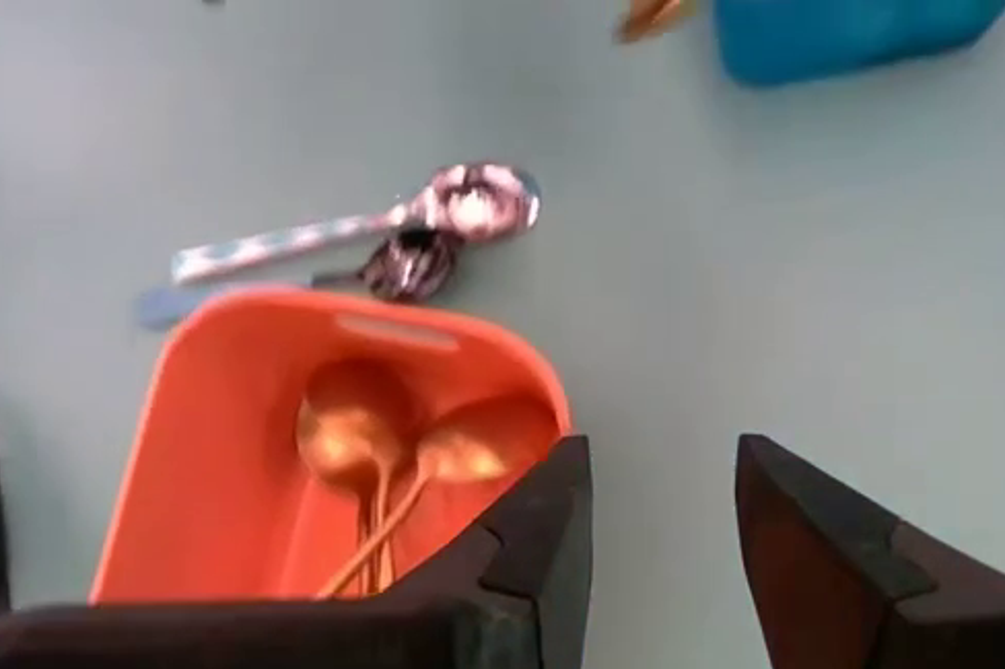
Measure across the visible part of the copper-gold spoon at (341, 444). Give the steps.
True span ≈ 4.4 cm
Endpoints: (297, 431), (401, 462)
Span in the image = sqrt((401 - 297)^2 + (462 - 431)^2) = 109 px
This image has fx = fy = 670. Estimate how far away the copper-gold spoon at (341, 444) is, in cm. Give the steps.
Depth = focal length * true span / span in the image = 670 * 4.4 / 109 = 27.0 cm
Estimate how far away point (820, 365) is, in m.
0.26
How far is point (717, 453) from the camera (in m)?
0.26
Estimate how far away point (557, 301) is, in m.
0.29
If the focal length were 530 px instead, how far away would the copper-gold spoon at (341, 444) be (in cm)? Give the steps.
Depth = focal length * true span / span in the image = 530 * 4.4 / 109 = 21.4 cm
